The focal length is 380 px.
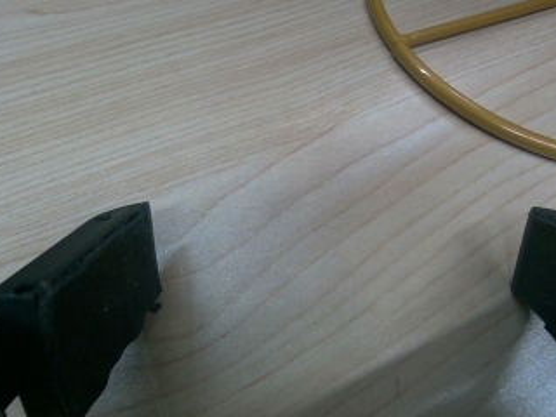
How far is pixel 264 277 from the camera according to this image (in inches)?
3.95

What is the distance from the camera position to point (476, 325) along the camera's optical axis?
92mm

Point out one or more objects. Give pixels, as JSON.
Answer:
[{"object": "gold ring", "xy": [489, 122]}]

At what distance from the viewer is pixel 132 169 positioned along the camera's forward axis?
0.381 feet

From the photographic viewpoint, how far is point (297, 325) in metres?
0.095

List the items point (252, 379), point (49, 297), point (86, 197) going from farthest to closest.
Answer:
point (86, 197)
point (252, 379)
point (49, 297)

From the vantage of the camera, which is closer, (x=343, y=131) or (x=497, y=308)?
(x=497, y=308)

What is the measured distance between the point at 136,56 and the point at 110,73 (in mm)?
11

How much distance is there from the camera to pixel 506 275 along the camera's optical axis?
96 millimetres

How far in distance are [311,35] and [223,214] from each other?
0.074m

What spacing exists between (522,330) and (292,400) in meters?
0.059

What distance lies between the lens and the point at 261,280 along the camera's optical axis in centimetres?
10.0

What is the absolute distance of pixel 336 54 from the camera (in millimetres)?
130

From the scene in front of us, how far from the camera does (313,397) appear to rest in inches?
3.46

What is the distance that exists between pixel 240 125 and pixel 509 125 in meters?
0.083

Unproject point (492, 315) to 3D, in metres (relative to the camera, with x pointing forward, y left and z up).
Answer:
(0.092, -0.055, -0.027)

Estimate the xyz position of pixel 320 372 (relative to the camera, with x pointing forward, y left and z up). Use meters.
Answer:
(0.090, -0.010, -0.039)
